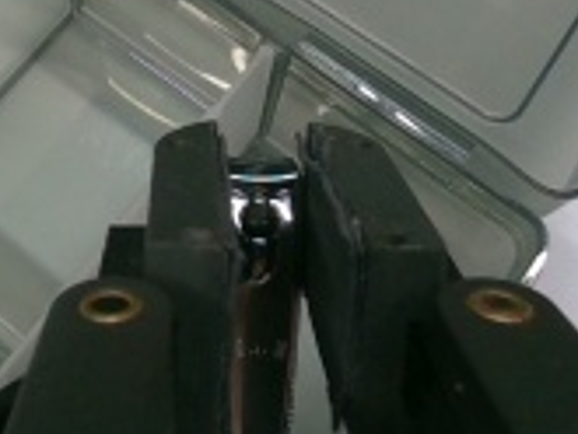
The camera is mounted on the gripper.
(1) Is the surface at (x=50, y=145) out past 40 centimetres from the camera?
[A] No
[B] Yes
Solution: A
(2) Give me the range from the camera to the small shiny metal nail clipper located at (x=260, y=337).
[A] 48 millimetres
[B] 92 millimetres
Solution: B
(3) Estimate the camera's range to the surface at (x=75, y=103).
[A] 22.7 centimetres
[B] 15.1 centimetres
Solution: B
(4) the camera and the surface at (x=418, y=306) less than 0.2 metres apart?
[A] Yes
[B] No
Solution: A
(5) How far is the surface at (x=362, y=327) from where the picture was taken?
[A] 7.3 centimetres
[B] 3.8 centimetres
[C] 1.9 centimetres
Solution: A
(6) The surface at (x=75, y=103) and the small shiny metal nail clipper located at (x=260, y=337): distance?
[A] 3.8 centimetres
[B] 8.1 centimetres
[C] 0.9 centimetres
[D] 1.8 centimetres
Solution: B
